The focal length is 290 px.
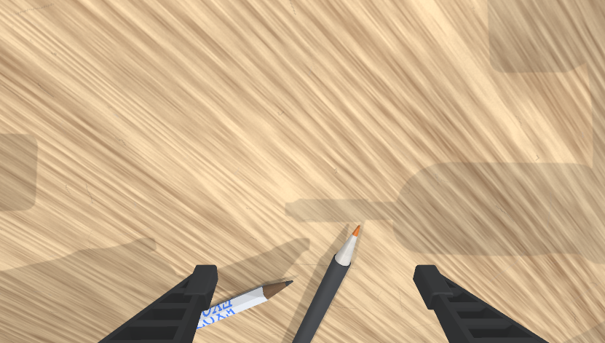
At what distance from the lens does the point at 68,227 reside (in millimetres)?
157

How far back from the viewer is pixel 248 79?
130mm

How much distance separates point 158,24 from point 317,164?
0.093 m

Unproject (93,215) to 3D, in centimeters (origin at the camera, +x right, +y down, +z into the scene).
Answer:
(-11.2, 2.4, 15.5)

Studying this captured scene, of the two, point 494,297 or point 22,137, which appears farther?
point 494,297

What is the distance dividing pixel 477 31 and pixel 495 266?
0.451 ft

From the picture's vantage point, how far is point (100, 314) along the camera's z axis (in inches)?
7.22

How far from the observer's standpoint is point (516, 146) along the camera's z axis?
0.483 feet

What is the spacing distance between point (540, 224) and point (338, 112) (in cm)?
13.6

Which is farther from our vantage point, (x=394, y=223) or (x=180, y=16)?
(x=394, y=223)

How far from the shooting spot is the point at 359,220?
0.162m

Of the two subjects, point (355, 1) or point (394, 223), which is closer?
point (355, 1)

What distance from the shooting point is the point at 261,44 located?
0.124m

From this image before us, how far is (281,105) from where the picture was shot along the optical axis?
0.135 metres

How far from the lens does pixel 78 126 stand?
0.135 metres

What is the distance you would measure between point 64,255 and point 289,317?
0.138 meters

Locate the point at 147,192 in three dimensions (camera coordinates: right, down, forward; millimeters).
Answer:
(-81, 11, 150)
